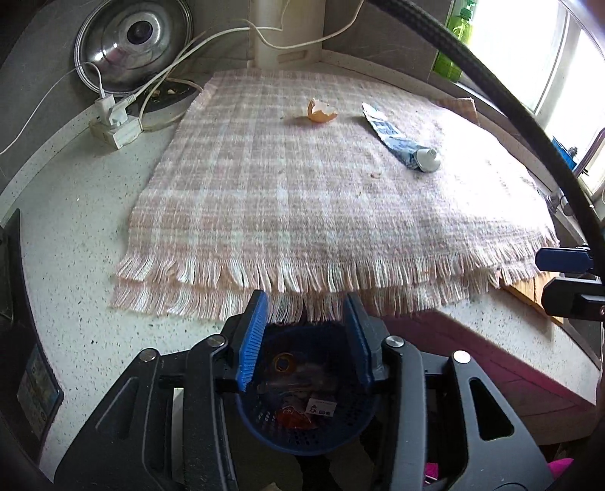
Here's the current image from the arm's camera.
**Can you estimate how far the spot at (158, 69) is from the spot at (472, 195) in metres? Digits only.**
0.659

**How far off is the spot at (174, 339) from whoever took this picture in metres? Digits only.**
0.142

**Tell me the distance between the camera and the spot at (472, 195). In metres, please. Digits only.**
0.234

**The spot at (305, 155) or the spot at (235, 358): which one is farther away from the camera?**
spot at (305, 155)

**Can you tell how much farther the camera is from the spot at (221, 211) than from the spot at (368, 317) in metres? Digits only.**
0.103

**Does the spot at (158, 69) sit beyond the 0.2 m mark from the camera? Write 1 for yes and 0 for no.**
1

